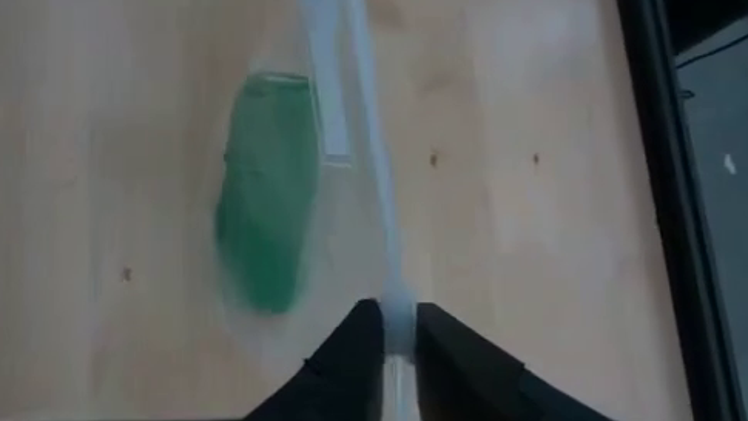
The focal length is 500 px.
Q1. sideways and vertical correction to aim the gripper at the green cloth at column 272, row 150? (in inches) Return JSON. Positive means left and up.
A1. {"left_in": 2.0, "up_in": 0.3}

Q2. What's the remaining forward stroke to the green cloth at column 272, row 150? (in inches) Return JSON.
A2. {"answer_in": 6.2}

